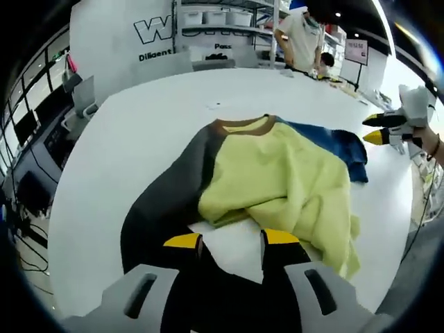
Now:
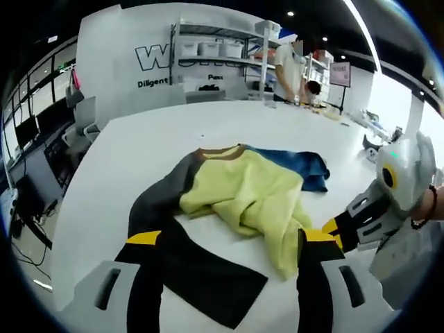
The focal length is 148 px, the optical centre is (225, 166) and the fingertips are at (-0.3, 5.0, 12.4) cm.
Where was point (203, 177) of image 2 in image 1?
[227, 162]
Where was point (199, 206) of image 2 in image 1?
[228, 211]
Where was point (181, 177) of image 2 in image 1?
[197, 162]
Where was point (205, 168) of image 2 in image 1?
[227, 148]
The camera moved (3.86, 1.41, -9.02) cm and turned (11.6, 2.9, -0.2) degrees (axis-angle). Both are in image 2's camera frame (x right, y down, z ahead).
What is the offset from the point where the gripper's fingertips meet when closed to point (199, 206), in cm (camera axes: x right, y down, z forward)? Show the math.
Match in image 1: (228, 211)
Lens distortion: small
With the camera's turn undone = (228, 211) rotated by (-11.6, -2.9, 0.2) degrees = (220, 246)
Disparity in y = 246 - 206 = 40 px
Pixels from centre = 246 - 166 = 80 px
Depth = (focal length * move down - pixels from centre * move ahead) / disparity = (148 * 1.41 - 80 * (-9.02)) / 40 = (208.68 - (-721.6)) / 40 = 930.28 / 40 = 23.3 cm
Right of the camera ≈ -4.3 cm
Down from the camera ≈ 6.5 cm
From the fingertips = (right, down, depth) - fingertips = (-4.3, 6.5, 23.3) - (-0.3, 5.0, 12.4) = (-4.0, 1.5, 10.9) cm
Is that point where the fingertips would close? no
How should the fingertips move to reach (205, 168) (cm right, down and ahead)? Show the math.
Match in image 1: (227, 148)
Lens distortion: too large to triangulate
Depth by eye ≈ 33.6 cm
Right of the camera ≈ -4.7 cm
Down from the camera ≈ 0.5 cm
From the fingertips = (right, down, depth) - fingertips = (-4.7, 0.5, 33.6) - (-0.3, 5.0, 12.4) = (-4.4, -4.5, 21.2) cm
Is that point where the fingertips would close? no
